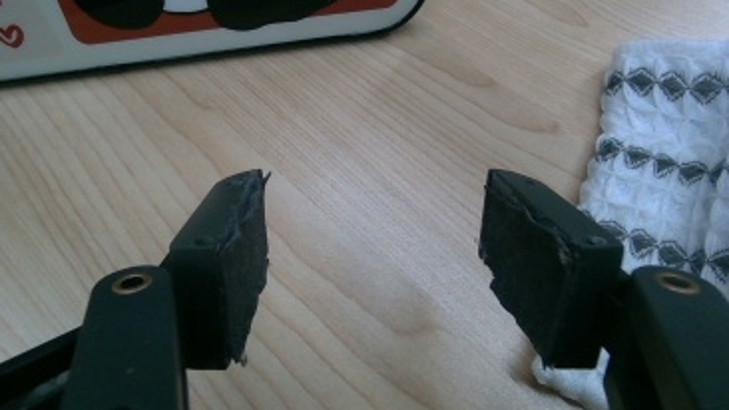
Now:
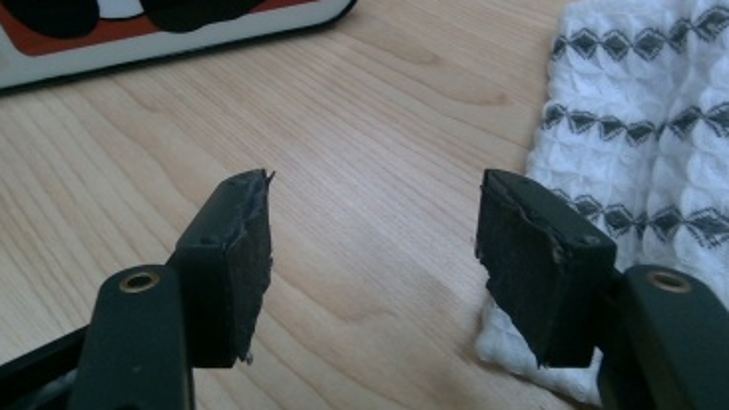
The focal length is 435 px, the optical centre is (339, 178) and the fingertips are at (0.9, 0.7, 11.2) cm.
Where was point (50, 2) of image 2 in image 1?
out of view
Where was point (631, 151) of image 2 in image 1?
[682, 190]
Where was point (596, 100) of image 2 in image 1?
[650, 137]
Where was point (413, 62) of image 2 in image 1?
[467, 83]
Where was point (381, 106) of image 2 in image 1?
[436, 124]
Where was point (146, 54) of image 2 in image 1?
[202, 50]
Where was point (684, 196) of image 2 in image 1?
out of view
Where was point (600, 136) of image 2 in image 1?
[654, 172]
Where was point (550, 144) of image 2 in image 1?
[606, 176]
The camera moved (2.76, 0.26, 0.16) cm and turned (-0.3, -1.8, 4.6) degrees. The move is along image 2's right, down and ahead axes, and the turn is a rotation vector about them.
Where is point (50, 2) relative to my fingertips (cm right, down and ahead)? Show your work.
Same point in image 1: out of view, so can't triangulate
Depth by eye: about 17.8 cm
Right of the camera: about -12.0 cm
Down from the camera: about -7.3 cm
From the fingertips = (right, down, depth) - fingertips = (-12.0, -7.3, 17.8) - (0.9, 0.7, 11.2) = (-12.9, -8.0, 6.6) cm
Between the fingers? no
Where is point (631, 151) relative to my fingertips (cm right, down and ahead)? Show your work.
Same point in image 1: (682, 190)
Lens distortion: small
Corrected for the turn = (682, 190) rotated by (0.3, 1.8, -4.6) degrees = (704, 159)
Shift in x = 704 - 631 = 73 px
Pixels from centre = 704 - 339 = 365 px
Depth = (focal length * move right - pixels from centre * move ahead) / shift = (435 * 2.76 - 365 * 0.16) / 73 = (1200.6 - 58.4) / 73 = 1142.2 / 73 = 15.6 cm
Right of the camera = (x - centre x) * depth / focal length = (631 - 339) * 15.6 / 435 = 10.5 cm
Down from the camera = (y - centre y) * depth / focal length = (151 - 178) * 15.6 / 435 = -1.0 cm
From the fingertips = (right, down, depth) - fingertips = (10.5, -1.0, 15.6) - (0.9, 0.7, 11.2) = (9.6, -1.7, 4.4) cm
Between the fingers? no
